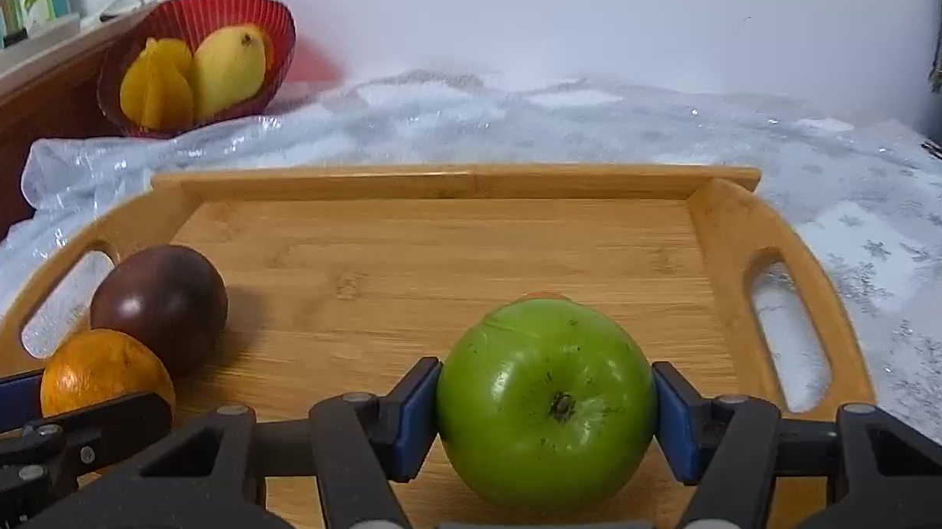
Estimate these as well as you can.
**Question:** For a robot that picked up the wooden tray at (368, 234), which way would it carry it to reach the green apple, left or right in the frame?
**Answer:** right

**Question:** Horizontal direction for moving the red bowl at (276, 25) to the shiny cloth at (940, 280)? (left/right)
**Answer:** right

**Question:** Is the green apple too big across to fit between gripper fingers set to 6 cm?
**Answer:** no

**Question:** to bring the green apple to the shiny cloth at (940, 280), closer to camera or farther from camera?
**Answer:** farther

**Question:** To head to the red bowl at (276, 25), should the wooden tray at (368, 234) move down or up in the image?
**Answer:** up

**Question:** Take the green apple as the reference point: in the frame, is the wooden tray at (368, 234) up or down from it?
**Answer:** up

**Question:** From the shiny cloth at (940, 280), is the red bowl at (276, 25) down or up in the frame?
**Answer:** up

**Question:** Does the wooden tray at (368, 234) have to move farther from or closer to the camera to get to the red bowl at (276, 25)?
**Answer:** farther

